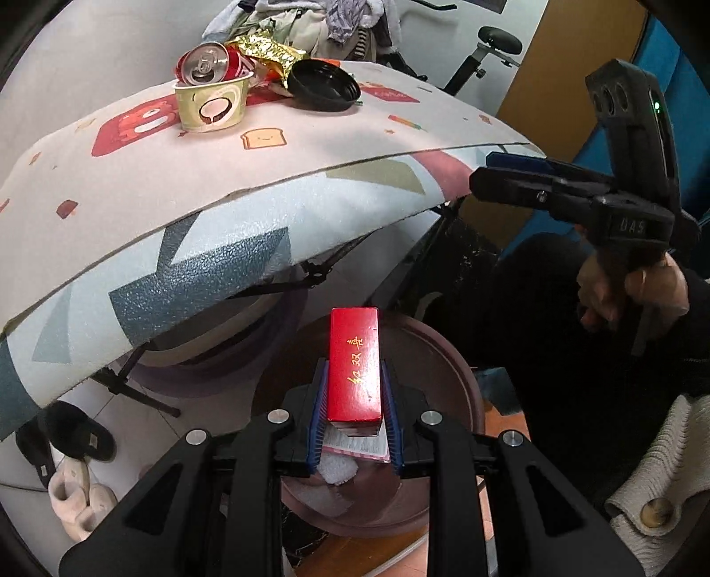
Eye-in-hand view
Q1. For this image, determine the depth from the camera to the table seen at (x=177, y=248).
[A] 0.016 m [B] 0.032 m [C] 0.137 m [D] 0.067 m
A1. C

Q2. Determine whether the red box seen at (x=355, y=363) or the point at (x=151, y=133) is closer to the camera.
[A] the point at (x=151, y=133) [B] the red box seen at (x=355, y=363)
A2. B

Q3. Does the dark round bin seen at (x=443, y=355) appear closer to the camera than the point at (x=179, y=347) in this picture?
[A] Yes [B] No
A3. A

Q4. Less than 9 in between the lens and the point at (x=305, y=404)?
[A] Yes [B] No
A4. A

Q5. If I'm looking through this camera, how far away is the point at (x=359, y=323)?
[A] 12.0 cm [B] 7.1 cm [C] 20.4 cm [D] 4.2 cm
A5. A

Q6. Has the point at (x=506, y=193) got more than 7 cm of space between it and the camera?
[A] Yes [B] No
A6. A

